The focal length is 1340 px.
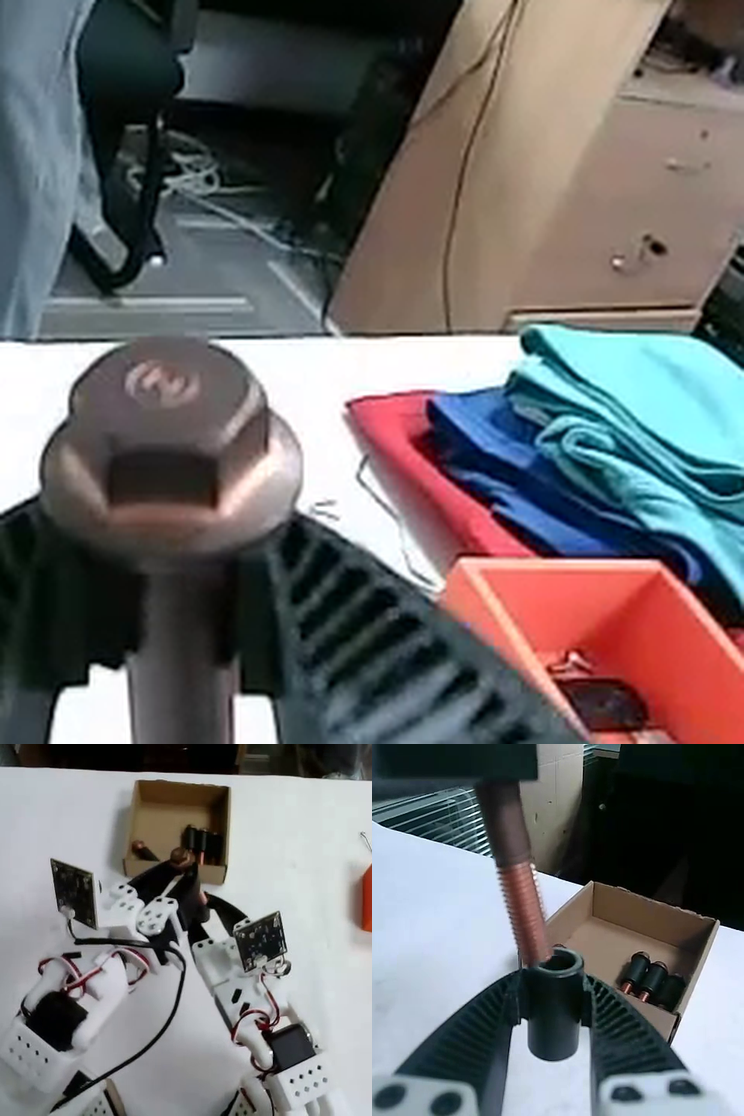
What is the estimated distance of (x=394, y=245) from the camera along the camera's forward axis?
201.0 cm

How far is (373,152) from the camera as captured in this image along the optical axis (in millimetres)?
2185

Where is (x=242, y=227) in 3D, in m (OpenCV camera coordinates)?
(-0.213, -0.238, 2.201)

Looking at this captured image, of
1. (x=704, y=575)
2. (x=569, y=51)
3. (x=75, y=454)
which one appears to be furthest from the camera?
(x=569, y=51)

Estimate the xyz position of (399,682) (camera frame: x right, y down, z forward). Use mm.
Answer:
(2, 22, 99)

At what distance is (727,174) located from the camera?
1.966 m

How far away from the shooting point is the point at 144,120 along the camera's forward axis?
1747mm

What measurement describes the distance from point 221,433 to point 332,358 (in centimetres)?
54.9

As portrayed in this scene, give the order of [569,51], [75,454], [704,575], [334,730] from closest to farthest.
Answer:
[334,730] < [75,454] < [704,575] < [569,51]

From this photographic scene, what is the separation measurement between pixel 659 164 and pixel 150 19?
0.717 metres

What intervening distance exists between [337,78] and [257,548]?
2385 millimetres

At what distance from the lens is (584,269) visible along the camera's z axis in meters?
1.913

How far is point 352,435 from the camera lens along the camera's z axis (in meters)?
0.611

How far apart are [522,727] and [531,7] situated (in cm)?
179.7

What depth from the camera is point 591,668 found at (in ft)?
1.765

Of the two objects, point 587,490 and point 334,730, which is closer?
point 334,730

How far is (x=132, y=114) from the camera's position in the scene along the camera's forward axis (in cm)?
171.0

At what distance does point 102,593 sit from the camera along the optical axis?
117 millimetres

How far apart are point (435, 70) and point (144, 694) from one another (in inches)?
73.96

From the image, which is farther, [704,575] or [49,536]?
[704,575]

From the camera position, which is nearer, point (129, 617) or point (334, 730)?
point (334, 730)

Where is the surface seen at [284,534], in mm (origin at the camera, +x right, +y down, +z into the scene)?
(-8, 14, 117)

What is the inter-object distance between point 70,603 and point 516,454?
1.604ft
